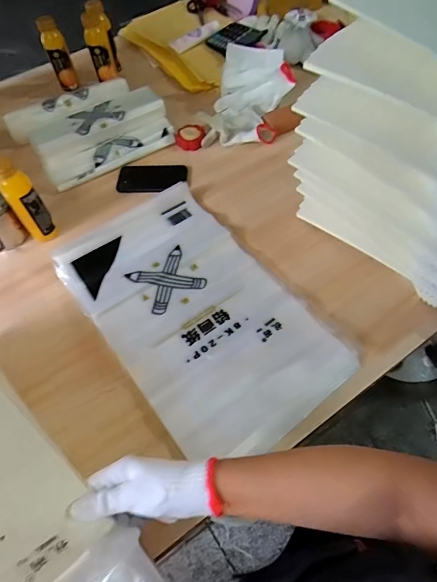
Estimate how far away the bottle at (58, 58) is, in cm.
92.5
